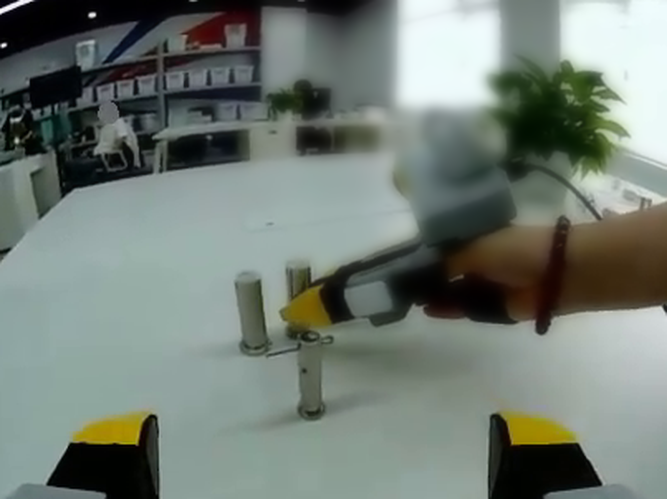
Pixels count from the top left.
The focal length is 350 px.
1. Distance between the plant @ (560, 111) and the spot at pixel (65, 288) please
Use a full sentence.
The spot at pixel (65, 288) lies at a distance from the plant @ (560, 111) of about 3.1 feet.
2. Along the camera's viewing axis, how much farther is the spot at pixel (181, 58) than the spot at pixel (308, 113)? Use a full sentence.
From the camera, the spot at pixel (181, 58) is more distant than the spot at pixel (308, 113) by 2.2 feet.
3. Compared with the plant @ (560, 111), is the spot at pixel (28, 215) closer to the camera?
No.
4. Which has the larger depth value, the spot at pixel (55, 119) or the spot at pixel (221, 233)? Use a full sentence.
Between the spot at pixel (55, 119) and the spot at pixel (221, 233), the object deeper in the scene is the spot at pixel (55, 119).
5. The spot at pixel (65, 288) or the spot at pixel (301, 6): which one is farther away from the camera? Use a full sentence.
Of the pair the spot at pixel (65, 288) and the spot at pixel (301, 6), the one farther out is the spot at pixel (301, 6).
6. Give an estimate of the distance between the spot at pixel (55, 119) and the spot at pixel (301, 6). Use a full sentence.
The spot at pixel (55, 119) and the spot at pixel (301, 6) are 13.4 feet apart.
